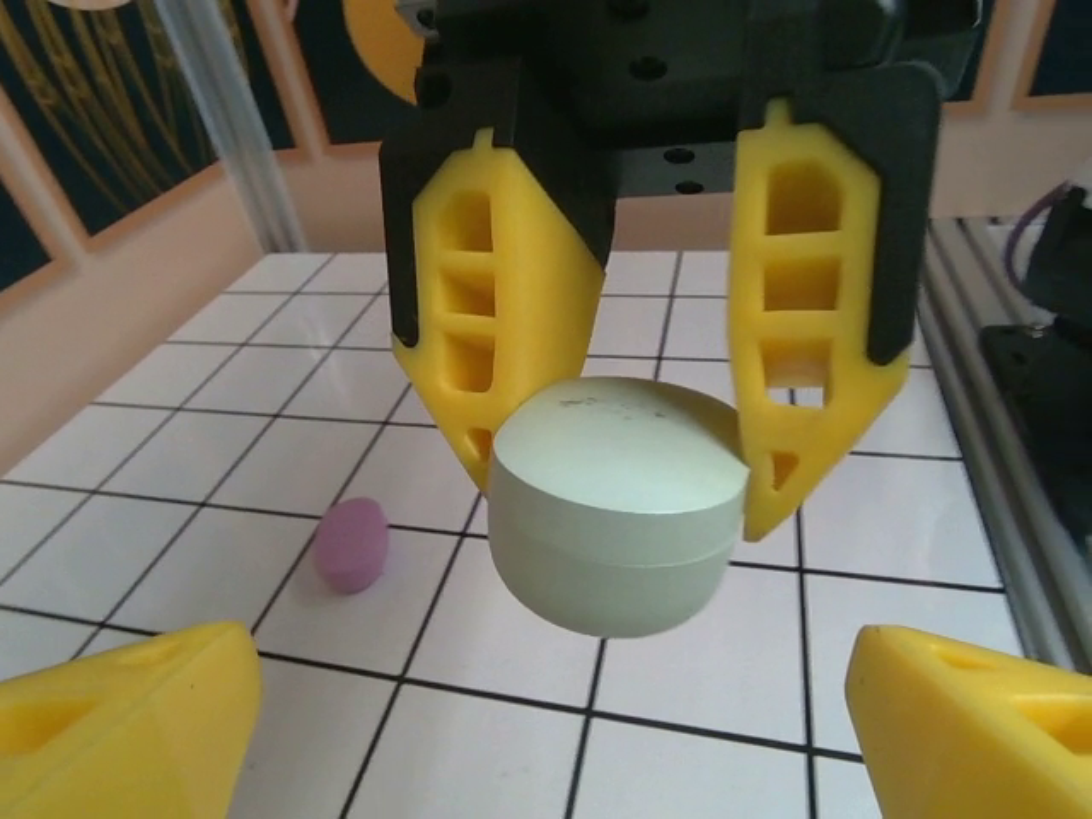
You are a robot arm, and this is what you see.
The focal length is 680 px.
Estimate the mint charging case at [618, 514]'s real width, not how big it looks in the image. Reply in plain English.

From the image, the width of the mint charging case at [618, 514] is estimated at 3.8 centimetres.

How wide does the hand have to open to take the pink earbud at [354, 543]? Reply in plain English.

The pink earbud at [354, 543] is roughly 4.5 centimetres across.

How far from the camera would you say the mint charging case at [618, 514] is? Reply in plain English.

The camera's distance to the mint charging case at [618, 514] comes out to 8.9 centimetres.

